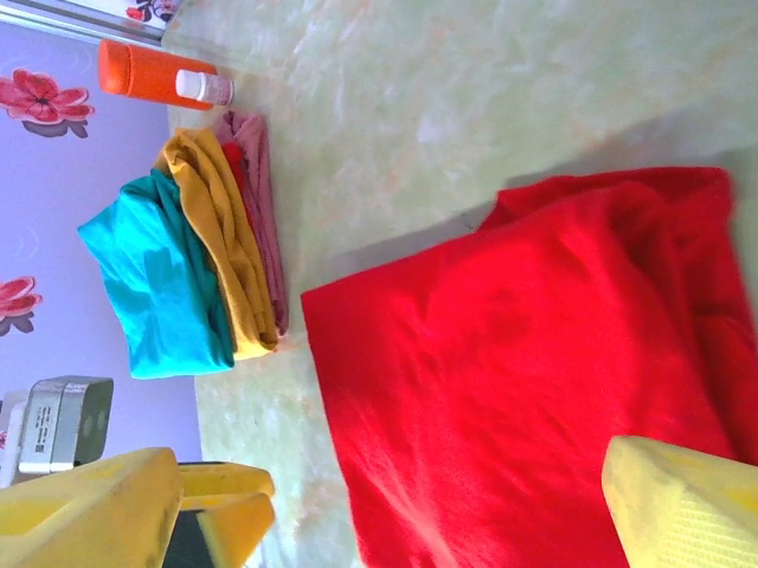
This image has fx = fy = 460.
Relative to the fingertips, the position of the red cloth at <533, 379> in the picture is higher.
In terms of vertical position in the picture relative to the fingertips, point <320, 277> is further up.
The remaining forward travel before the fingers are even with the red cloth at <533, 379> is 0.09 metres.
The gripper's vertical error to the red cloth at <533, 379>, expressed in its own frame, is 0.05 metres down.
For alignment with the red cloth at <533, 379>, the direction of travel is right.
